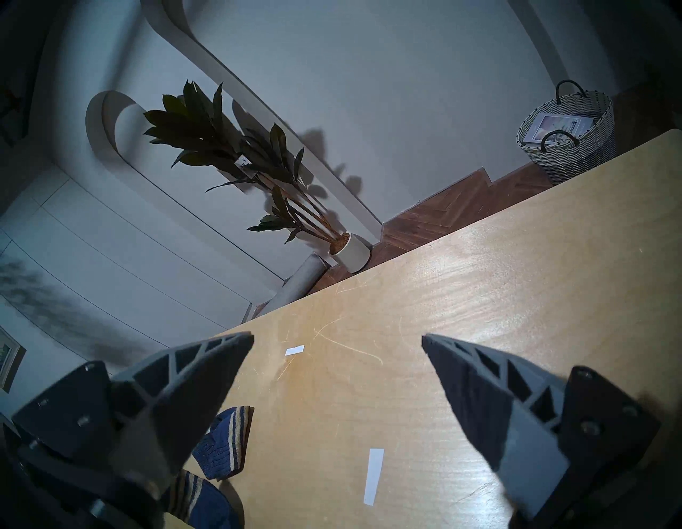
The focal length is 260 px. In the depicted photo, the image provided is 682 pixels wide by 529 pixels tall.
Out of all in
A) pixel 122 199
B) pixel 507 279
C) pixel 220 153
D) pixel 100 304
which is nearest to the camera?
pixel 507 279

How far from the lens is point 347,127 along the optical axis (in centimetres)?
152.7

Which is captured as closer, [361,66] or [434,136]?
[361,66]

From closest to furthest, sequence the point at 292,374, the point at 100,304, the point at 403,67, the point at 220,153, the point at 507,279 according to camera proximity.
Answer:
the point at 507,279
the point at 292,374
the point at 403,67
the point at 220,153
the point at 100,304

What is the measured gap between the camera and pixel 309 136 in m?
1.609

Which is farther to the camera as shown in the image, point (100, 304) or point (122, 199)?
point (122, 199)

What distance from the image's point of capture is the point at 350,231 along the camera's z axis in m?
1.857

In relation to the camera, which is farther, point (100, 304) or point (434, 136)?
point (100, 304)

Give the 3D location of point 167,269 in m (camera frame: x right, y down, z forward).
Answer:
(-1.624, 0.060, 2.353)

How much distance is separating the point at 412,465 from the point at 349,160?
1.717 m

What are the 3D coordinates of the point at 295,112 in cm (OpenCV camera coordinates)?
(-25.4, -92.1, 151.4)

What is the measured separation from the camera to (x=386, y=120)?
144.3cm

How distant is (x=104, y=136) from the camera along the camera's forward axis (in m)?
1.763

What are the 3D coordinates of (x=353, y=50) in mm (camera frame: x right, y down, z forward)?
(87, -1096, 1204)

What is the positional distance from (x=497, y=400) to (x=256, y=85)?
5.978 feet

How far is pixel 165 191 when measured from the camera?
7.055ft

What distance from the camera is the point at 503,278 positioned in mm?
210

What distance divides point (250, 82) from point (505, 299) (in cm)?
176.8

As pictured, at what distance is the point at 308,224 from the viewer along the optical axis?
1760 mm

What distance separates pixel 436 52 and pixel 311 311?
1.293 m

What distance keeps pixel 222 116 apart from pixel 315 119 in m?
0.539

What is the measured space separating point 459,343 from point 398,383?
155 millimetres

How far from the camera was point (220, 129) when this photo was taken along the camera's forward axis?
1.314 metres
